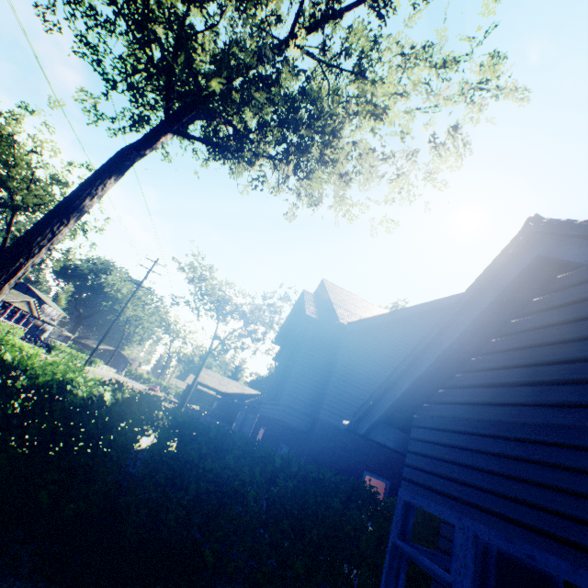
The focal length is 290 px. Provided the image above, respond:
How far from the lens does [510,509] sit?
2.55 m

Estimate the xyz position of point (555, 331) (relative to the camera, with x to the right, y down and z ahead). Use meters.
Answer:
(2.56, 0.36, 2.88)

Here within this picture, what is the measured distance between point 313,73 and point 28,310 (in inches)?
2366

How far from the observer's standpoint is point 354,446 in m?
10.1

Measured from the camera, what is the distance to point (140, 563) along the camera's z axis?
15.5ft

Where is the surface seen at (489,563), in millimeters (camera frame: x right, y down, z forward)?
(2405, 3321, 3621)

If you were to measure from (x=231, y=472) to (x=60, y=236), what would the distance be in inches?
240

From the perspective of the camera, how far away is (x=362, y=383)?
430 inches

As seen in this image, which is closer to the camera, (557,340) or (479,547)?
(557,340)

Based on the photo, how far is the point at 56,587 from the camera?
3.62 metres

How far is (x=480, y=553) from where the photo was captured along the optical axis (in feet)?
12.0

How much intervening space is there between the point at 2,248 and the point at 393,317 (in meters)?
41.9

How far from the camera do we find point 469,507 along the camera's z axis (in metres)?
2.87

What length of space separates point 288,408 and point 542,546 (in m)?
8.67

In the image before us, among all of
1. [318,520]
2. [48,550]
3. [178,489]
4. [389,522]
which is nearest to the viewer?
[48,550]

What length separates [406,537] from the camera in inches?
138

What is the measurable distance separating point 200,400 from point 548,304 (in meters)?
68.9

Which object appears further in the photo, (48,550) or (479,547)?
(48,550)

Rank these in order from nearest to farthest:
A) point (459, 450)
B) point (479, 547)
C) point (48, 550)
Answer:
point (459, 450)
point (479, 547)
point (48, 550)

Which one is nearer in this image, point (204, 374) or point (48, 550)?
point (48, 550)

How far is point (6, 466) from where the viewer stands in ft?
15.8

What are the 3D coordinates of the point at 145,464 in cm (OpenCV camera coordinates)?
(-285, 327, 565)

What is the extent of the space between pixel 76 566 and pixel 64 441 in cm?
192
